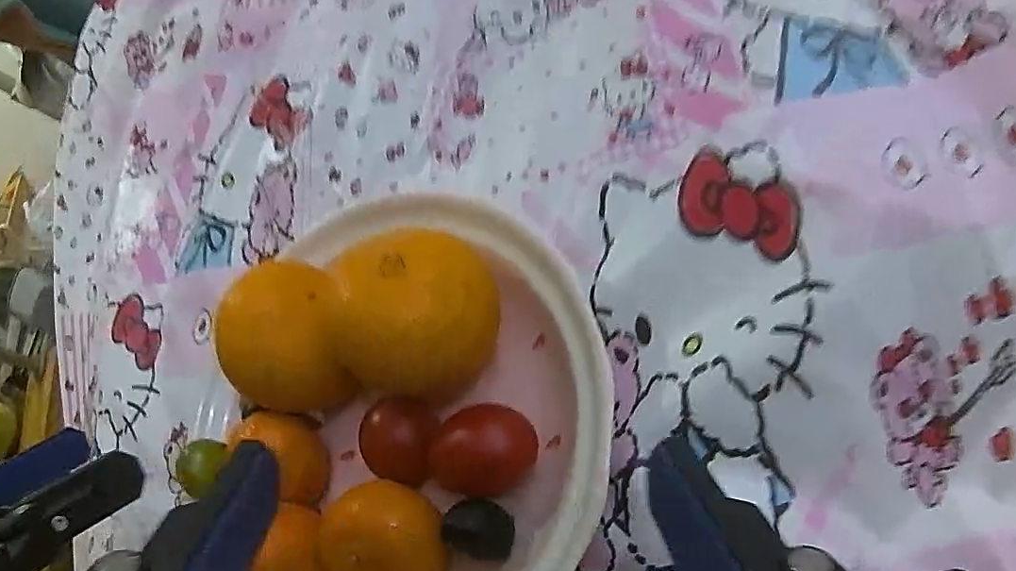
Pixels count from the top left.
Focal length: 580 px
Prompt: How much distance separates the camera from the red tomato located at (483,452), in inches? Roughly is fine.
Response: 7 inches.

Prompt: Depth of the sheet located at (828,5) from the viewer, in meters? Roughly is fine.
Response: 0.17 meters.

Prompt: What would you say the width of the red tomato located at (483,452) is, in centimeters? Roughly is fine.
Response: 3 centimeters.

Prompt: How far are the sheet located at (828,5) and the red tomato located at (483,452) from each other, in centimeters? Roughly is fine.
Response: 21 centimeters.

